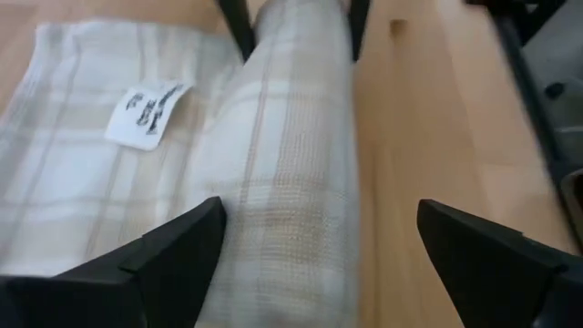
Q: Please tell me the depth of point (x=404, y=63) as seen from the camera.
A) 4.7 cm B) 13.1 cm C) 21.9 cm D) 7.8 cm
A: C) 21.9 cm
Q: How far is it from point (x=184, y=233) over to point (x=432, y=53)?
A) 22.9 cm B) 36.3 cm
A: A) 22.9 cm
Q: Determine whether point (x=117, y=23) is located at a distance greater than 43 cm from the camera.
A) No B) Yes
A: A) No
